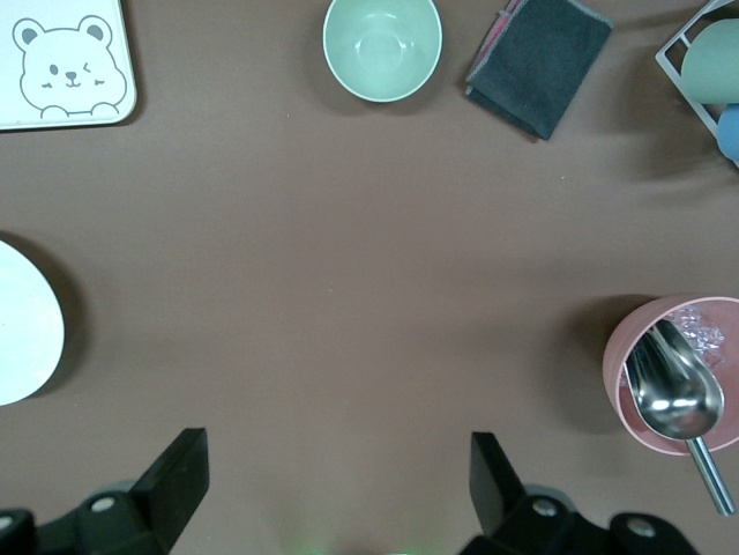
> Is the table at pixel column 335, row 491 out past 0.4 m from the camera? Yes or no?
yes
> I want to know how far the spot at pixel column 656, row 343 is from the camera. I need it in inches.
about 21.5 in
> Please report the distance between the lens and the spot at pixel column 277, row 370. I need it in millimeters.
about 582 mm
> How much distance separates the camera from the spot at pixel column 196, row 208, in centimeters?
about 53.1 cm
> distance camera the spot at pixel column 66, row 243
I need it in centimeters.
about 53.6 cm
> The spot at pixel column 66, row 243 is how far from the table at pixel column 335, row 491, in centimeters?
about 47.7 cm
